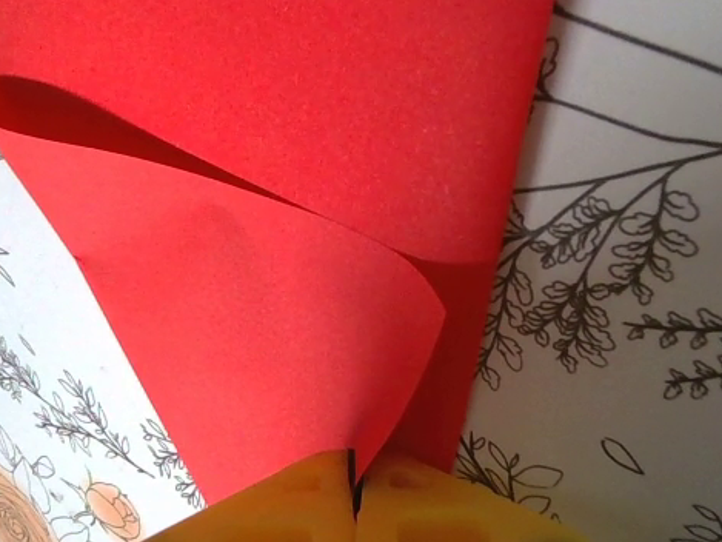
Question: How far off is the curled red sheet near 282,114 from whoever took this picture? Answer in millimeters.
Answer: approximately 77 millimeters

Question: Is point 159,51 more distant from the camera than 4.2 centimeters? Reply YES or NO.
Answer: YES

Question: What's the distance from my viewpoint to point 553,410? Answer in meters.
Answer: approximately 0.076 meters

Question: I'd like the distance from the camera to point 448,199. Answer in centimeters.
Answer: approximately 7.0 centimeters

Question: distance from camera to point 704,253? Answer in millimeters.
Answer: approximately 61 millimeters

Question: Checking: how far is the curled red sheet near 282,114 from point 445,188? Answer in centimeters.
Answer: approximately 2.4 centimeters

